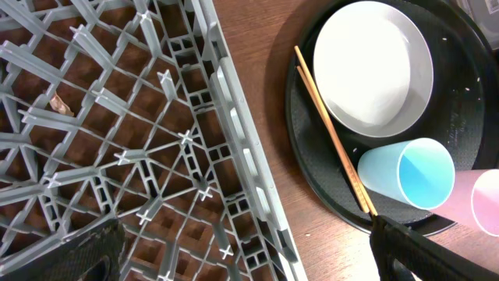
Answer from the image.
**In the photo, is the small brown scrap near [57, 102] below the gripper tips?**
No.

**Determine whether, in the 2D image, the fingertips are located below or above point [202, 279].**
Above.

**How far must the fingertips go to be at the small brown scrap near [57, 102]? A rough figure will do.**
28cm.

